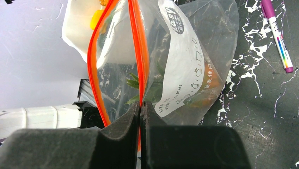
If the gripper moves 40 cm in the direction it points, is it still short of the purple pen located at (x=276, y=35), or not?
No.
Horizontal alignment with the purple pen located at (x=276, y=35) requires moving which way, left or right? Tell me briefly.
Pretty sure it's right.
